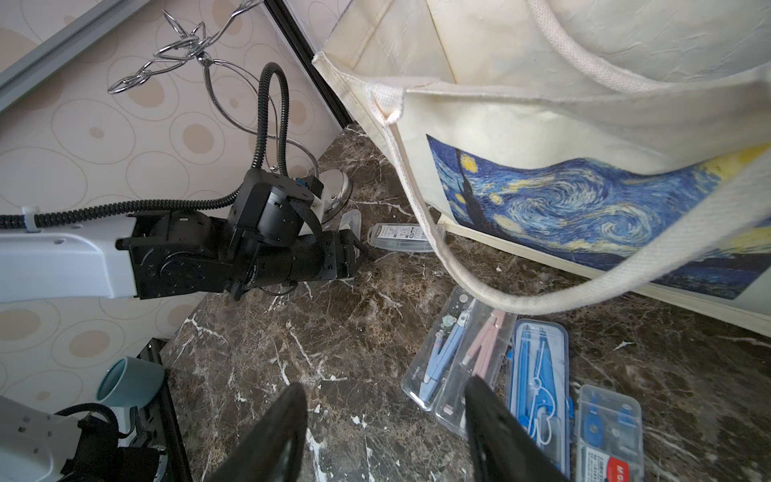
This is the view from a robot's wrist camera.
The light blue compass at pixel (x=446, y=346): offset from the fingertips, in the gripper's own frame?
right by 7.2 cm, down by 16.0 cm and forward by 16.9 cm
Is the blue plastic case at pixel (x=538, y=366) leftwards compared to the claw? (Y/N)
N
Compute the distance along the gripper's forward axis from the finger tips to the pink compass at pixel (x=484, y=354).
14.7 cm
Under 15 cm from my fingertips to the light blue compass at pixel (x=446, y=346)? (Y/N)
N
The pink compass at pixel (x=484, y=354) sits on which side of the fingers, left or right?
right
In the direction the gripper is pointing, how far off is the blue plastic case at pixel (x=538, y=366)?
12.4 cm
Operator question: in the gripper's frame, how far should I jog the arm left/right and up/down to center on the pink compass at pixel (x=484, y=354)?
right by 10.7 cm and down by 14.7 cm
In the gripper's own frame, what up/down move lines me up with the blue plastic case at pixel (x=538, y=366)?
down by 13.5 cm
